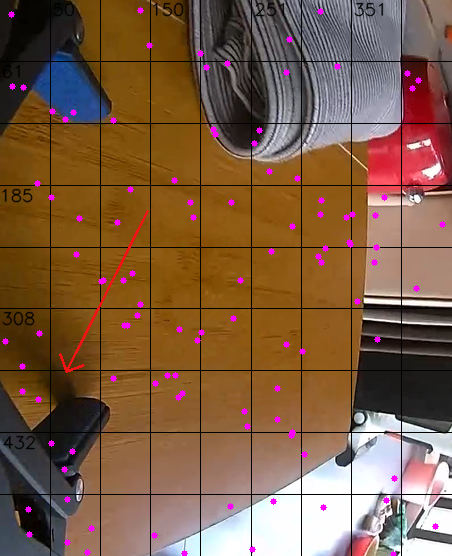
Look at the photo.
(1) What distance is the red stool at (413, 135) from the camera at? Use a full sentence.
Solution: The estimated depth of the red stool at (413, 135) from the camera is 60.3 cm.
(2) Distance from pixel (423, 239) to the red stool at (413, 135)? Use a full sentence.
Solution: Measured point to point, the red stool at (413, 135) and pixel (423, 239) are 27.2 cm apart.
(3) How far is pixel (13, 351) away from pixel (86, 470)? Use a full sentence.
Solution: The 3D distance between pixel (13, 351) and pixel (86, 470) comes to 6.0 cm.
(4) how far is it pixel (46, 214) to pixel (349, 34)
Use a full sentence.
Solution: The actual distance between pixel (46, 214) and pixel (349, 34) is close to 18.3 cm.
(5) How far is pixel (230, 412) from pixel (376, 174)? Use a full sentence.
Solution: Between pixel (230, 412) and pixel (376, 174), the distance is 58.3 cm.
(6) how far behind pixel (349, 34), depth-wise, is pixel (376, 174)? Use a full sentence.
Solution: How much farther pixel (376, 174) is than pixel (349, 34) from the camera: 48.5 cm.
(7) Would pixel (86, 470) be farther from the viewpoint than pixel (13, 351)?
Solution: Yes.
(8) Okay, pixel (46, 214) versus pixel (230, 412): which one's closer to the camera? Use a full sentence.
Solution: Of pixel (46, 214) and pixel (230, 412), the shallower in depth is pixel (46, 214).
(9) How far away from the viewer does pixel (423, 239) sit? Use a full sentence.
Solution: Seen from the camera, pixel (423, 239) lies at a depth of 80.6 cm.
